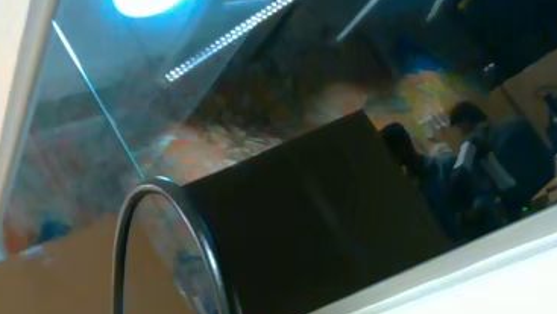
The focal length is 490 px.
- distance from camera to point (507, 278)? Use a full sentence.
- The scene depth at point (507, 278) is 0.57 m.
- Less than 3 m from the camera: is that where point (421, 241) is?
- yes
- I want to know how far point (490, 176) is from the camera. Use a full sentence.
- Measured from the camera, point (490, 176) is 2.67 m away.
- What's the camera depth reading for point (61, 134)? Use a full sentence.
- Looking through the camera, point (61, 134) is about 2.67 m away.
